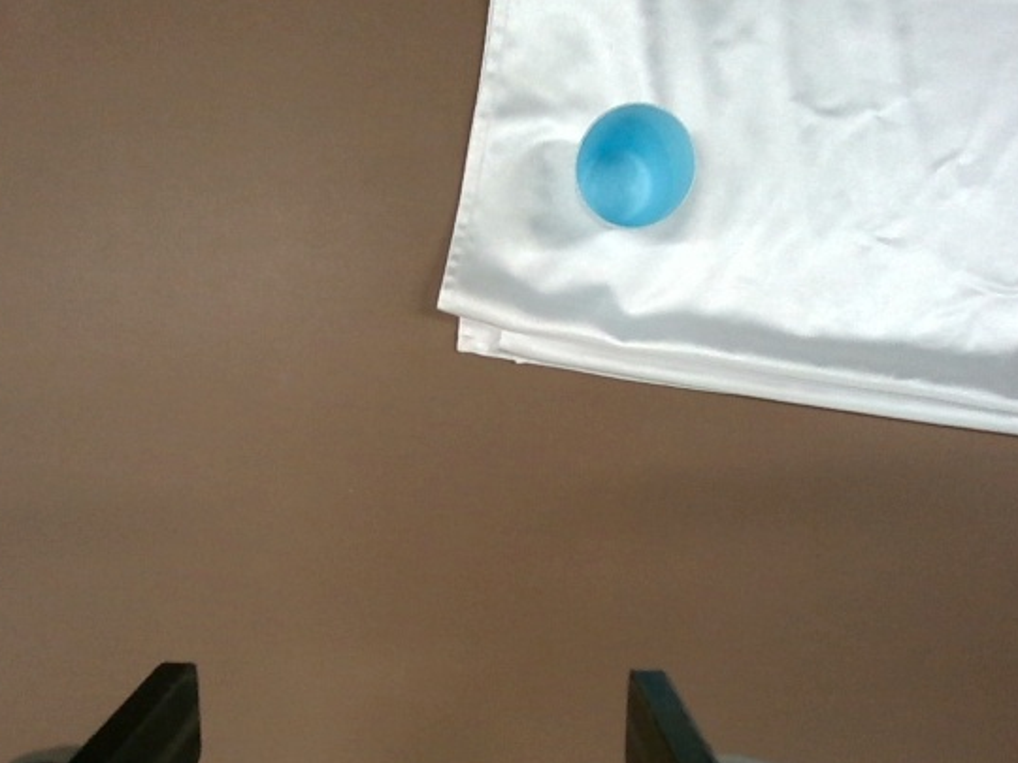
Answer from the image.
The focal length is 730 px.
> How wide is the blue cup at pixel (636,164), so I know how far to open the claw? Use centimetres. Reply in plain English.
Looks like 7.8 centimetres.
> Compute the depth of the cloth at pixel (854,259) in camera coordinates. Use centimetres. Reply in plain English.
That's 53.2 centimetres.
